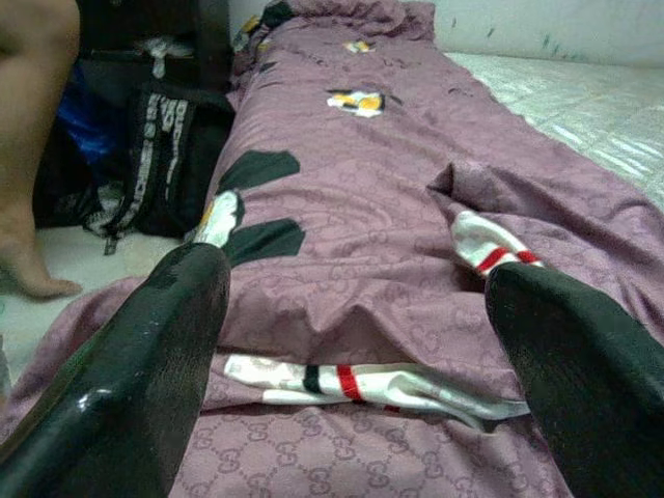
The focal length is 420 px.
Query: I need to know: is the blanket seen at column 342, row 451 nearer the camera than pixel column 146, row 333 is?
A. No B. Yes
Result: A
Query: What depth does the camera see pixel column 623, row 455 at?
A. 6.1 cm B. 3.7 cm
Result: A
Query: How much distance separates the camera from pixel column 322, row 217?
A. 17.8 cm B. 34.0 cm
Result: B
